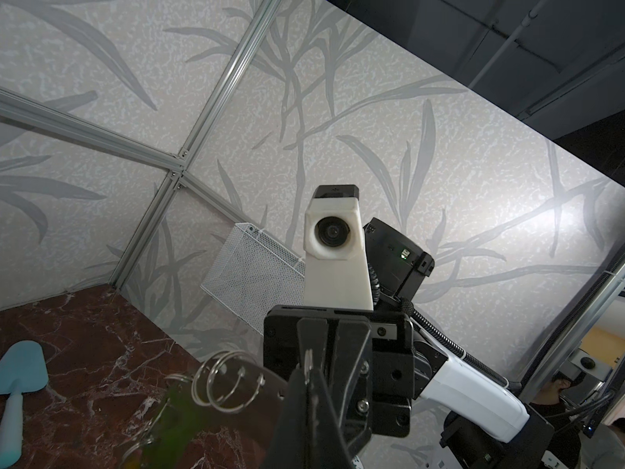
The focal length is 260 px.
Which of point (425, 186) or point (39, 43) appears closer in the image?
point (39, 43)

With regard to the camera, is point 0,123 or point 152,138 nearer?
point 0,123

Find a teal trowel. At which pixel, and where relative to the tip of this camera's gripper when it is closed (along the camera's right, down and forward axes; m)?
(16, 373), offset (-0.489, 0.165, 0.331)

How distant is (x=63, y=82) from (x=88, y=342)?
480 millimetres

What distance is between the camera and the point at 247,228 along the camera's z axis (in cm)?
66.9

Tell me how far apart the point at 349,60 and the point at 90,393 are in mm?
896

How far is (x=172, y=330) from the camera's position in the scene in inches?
30.83

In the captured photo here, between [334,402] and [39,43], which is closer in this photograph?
[334,402]

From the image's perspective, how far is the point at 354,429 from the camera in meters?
0.151

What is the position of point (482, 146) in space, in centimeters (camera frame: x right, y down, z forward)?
(41.8, -20.2, 65.8)

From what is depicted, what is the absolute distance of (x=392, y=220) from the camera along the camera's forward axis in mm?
693

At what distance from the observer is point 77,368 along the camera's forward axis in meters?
0.504

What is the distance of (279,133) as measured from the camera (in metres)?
0.723

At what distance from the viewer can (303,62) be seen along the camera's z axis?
708 millimetres

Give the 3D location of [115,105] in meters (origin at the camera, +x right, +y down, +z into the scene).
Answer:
(-0.389, -0.238, 0.509)

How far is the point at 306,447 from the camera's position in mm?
63

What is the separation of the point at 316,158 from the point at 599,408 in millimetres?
720

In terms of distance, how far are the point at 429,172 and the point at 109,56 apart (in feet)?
2.318
